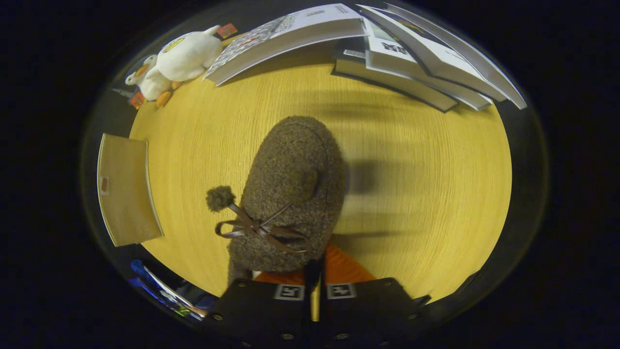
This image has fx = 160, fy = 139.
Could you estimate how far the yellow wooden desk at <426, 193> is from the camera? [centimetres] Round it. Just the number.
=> 15
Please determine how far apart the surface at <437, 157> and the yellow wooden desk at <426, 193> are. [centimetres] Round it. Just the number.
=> 5
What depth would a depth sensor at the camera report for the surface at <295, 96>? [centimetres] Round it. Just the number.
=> 17
